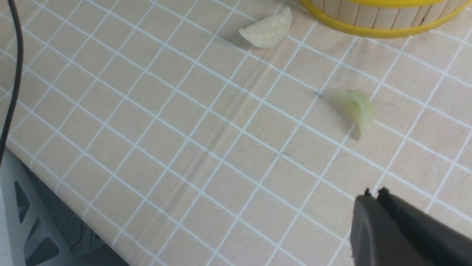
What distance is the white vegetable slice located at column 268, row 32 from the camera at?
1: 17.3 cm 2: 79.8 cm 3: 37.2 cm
3
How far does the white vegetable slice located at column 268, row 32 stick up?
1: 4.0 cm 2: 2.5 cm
2
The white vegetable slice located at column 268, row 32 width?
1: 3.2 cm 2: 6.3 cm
1
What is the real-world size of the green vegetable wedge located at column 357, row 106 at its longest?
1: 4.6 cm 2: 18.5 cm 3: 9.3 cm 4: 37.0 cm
1
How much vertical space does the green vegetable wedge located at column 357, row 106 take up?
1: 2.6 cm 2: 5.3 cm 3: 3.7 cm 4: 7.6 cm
1
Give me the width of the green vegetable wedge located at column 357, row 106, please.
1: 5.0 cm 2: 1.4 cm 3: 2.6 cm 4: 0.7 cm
3
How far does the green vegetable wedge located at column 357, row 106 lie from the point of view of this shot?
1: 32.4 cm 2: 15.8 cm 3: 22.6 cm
1
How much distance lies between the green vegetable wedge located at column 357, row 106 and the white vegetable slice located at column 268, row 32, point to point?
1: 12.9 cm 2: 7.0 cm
1
